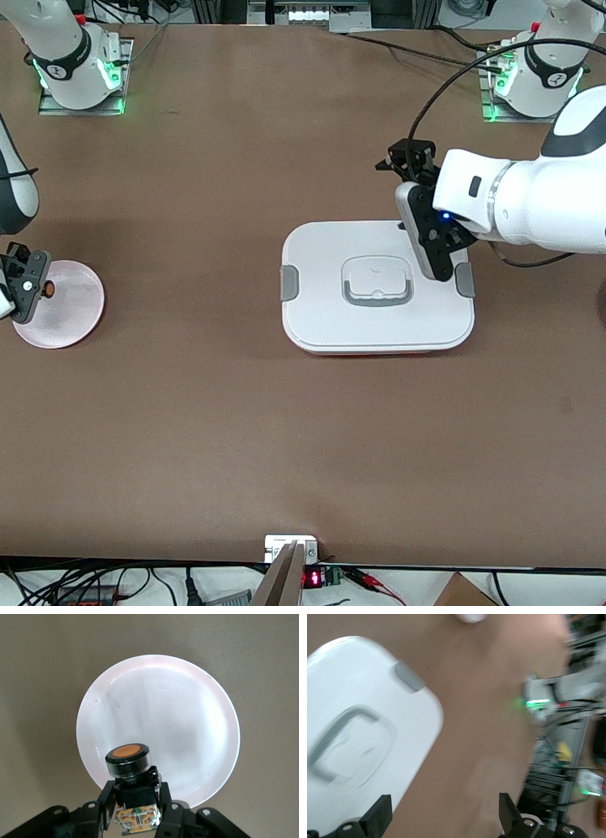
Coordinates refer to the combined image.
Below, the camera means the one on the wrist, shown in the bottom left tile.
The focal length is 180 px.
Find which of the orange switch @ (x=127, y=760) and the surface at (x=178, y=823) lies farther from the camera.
orange switch @ (x=127, y=760)

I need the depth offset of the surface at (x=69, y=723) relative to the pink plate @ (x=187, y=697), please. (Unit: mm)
42

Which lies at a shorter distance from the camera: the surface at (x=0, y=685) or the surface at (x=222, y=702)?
surface at (x=222, y=702)

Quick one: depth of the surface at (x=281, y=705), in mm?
190

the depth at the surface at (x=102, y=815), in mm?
119

